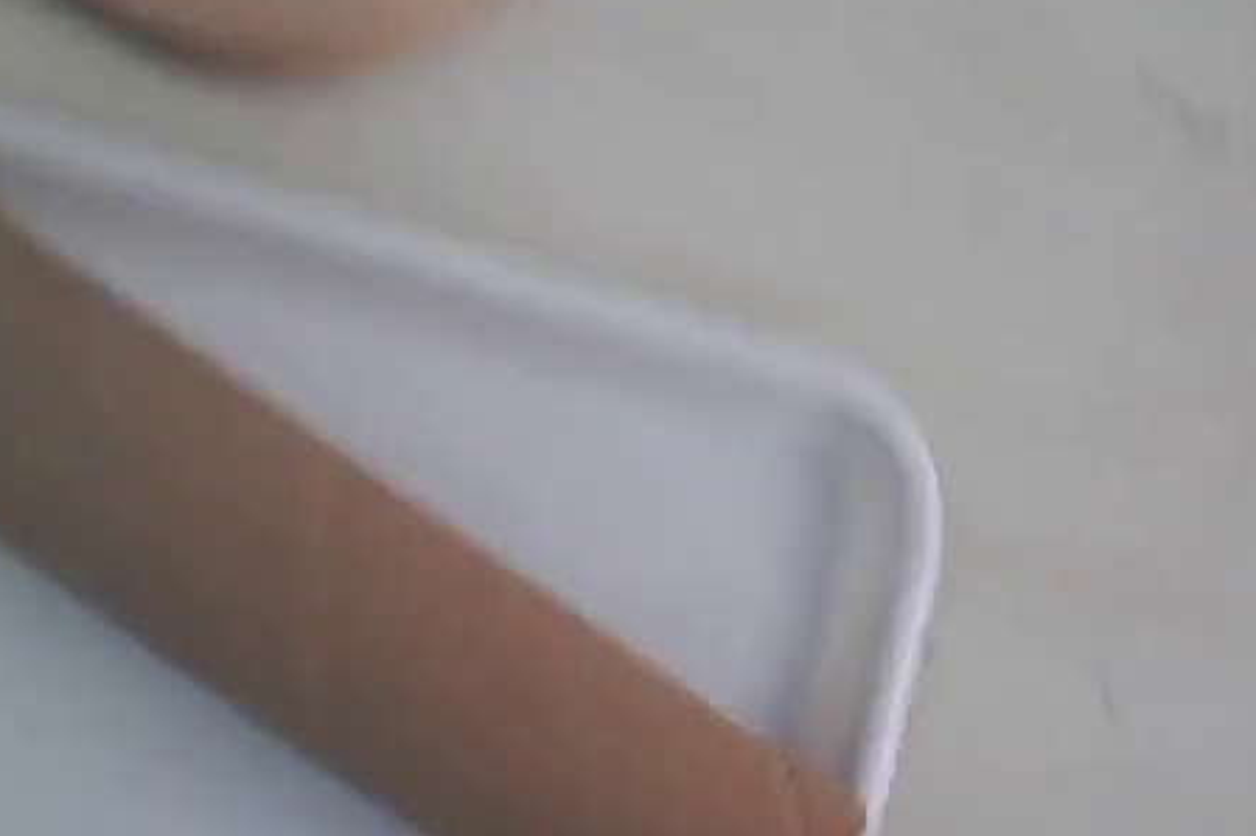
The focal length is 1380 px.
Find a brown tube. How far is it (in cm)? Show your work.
Pixel: (374, 638)
Opposite edges: (228, 693), (374, 480)
Size in pixels = sqrt((374 - 228)^2 + (693 - 480)^2) = 258 px
Actual size ≈ 4.7 cm
Distance = focal length * actual size / size in pixels = 1380 * 4.7 / 258 = 25.1 cm
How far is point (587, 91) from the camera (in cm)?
28.6
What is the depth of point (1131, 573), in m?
0.293
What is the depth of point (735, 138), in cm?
28.7
